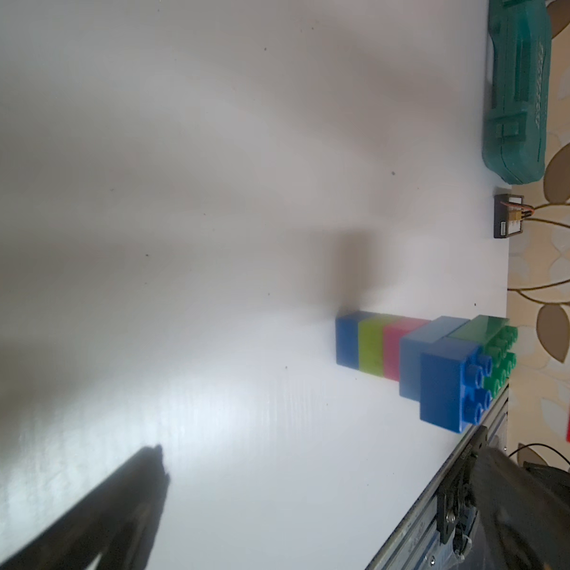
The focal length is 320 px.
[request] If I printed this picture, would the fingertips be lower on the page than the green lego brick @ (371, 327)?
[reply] Yes.
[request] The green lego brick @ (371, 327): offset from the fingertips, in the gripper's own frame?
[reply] Right 3.2 centimeters; down 2.6 centimeters; forward 10.7 centimeters.
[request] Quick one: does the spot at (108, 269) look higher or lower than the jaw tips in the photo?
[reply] Higher.
